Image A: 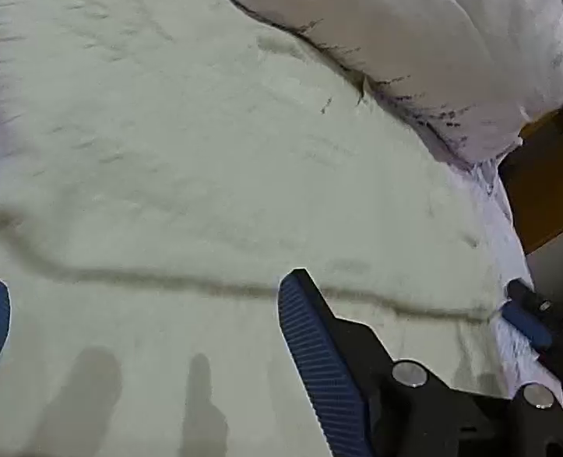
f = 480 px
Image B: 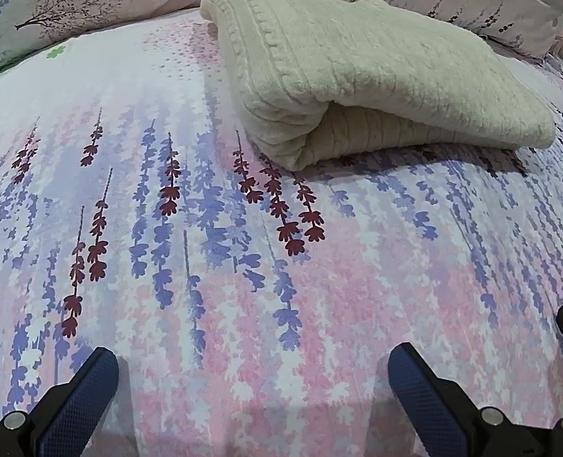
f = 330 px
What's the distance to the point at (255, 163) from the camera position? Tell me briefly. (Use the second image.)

Depth: 16.2 centimetres.

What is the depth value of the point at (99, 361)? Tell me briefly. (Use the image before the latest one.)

Looks like 13.7 centimetres.

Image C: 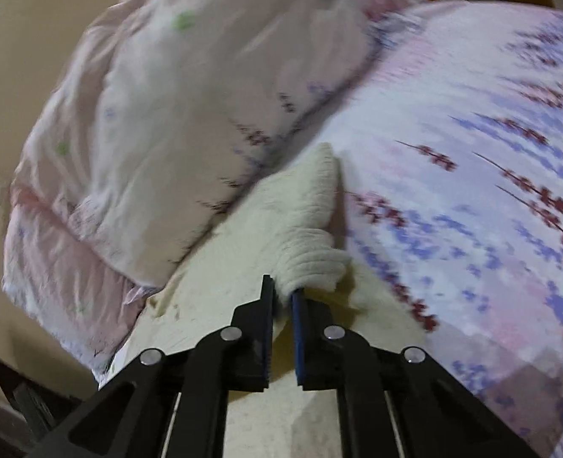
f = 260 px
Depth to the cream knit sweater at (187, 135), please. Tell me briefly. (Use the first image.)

Somewhere near 21.6 centimetres.

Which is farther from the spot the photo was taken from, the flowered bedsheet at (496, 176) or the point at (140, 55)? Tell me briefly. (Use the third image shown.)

The more distant is the point at (140, 55).

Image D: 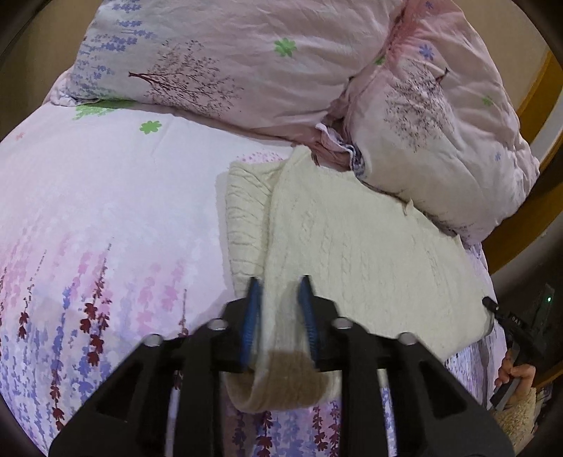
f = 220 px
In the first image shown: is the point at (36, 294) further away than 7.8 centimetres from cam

yes

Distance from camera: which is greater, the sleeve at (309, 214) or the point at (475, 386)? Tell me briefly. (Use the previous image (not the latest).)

The sleeve at (309, 214) is the farther one.

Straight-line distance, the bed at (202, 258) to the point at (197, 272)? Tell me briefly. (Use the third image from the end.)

Looks like 0.7 centimetres.

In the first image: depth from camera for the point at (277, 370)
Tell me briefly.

The camera is 19.3 centimetres from the point at (277, 370).

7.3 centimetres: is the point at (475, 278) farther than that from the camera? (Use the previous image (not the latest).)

yes

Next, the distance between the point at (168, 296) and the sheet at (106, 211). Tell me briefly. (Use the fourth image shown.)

approx 8.0 centimetres

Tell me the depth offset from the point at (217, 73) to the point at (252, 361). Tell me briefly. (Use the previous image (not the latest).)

That's about -14.3 centimetres.

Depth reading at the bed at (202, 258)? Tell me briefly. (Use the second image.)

13.0 centimetres or so.

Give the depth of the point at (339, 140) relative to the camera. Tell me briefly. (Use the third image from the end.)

The point at (339, 140) sits about 15.5 centimetres away.

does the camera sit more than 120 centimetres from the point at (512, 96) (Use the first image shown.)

no

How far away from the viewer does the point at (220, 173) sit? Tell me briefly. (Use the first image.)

Maybe 22.2 centimetres.

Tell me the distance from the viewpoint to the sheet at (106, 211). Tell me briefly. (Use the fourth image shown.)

I'd say 11.9 centimetres.

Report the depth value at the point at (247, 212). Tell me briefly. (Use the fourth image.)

Close to 15.8 centimetres.

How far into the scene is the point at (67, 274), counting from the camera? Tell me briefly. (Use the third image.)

It's 36.5 centimetres away.

